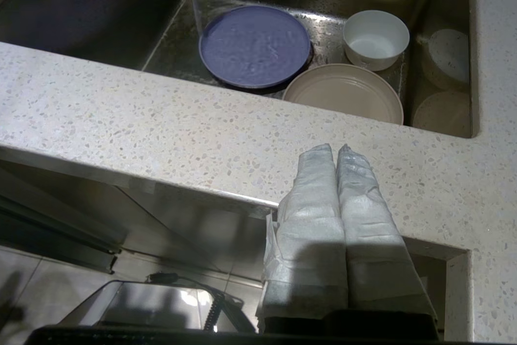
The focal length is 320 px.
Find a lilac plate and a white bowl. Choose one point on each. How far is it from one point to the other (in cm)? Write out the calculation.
Lilac plate: pixel (255, 46), depth ≈ 57.2 cm
White bowl: pixel (376, 39), depth ≈ 59.9 cm
Gap in the image plane ≈ 22.8 cm
Depth gap = 59.9 - 57.2 = 2.7 cm
Distance = √(gap in the image plane² + depth gap²) = √(22.8² + 2.7²) = 23.0 cm
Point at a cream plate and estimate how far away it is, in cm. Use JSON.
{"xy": [343, 93], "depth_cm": 54.3}
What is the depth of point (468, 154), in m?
0.256
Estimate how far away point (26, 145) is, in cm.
24.7
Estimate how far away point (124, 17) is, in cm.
50.2
